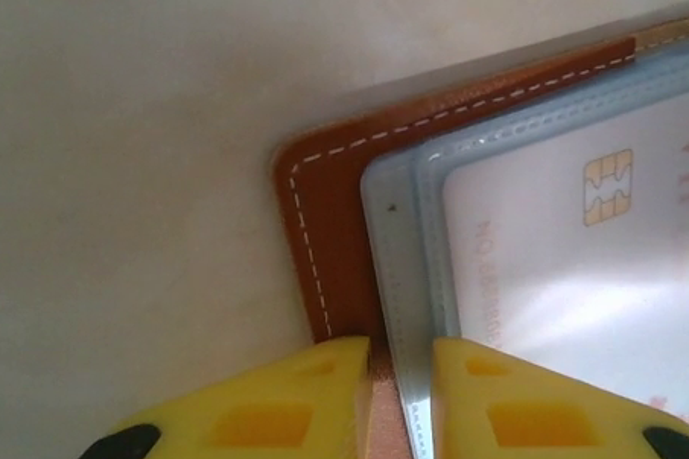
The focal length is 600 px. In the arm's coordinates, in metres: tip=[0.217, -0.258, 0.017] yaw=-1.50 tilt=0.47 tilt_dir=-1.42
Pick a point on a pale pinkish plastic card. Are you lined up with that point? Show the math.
Pale pinkish plastic card: at (589, 280)
Where the gripper would land: (401, 364)
Offset right in the picture ≈ 0.031 m
Offset up in the picture ≈ 0.010 m
Picture right, in the arm's axes = (cos(yaw), sin(yaw)) = (cos(-1.50), sin(-1.50)) = (0.071, -0.997)
Picture up, in the arm's axes = (-sin(yaw), cos(yaw)) = (0.997, 0.071)
Move = offset right × picture right + offset up × picture up = 0.031 × (0.071, -0.997) + 0.010 × (0.997, 0.071) = (0.012, -0.030) m
Target = tip + move = (0.217, -0.258) + (0.012, -0.030) = (0.229, -0.288) m
Distance to move = √(0.012² + (-0.030)²) = 0.032 m
Lined up (within 0.02 m)? 0.032 ≥ 0.02, so no
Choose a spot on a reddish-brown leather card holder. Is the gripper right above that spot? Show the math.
Reddish-brown leather card holder: at (327, 234)
Where the gripper would land: (401, 364)
Offset right in the picture ≈ -0.010 m
Offset up in the picture ≈ 0.026 m
Picture right, in the arm's axes = (cos(yaw), sin(yaw)) = (cos(-1.50), sin(-1.50)) = (0.071, -0.997)
Picture up, in the arm's axes = (-sin(yaw), cos(yaw)) = (0.997, 0.071)
Move = offset right × picture right + offset up × picture up = -0.010 × (0.071, -0.997) + 0.026 × (0.997, 0.071) = (0.025, 0.012) m
Target = tip + move = (0.217, -0.258) + (0.025, 0.012) = (0.242, -0.246) m
Distance to move = √(0.025² + 0.012²) = 0.028 m
Lined up (within 0.02 m)? 0.028 ≥ 0.02, so no
